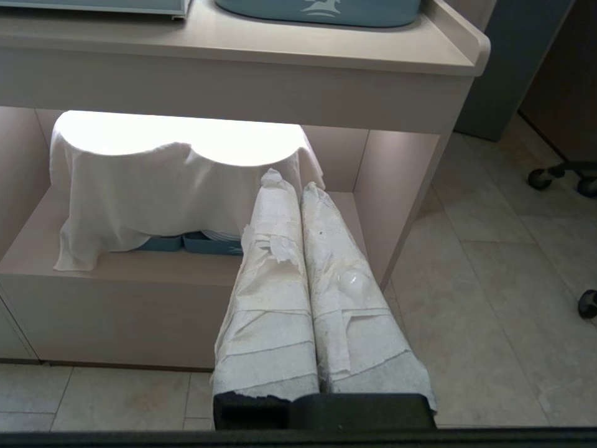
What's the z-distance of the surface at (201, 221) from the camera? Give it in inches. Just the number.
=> 33.3
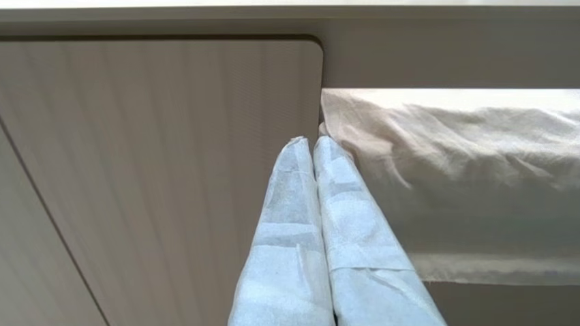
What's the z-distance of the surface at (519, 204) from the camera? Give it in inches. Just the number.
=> 32.6
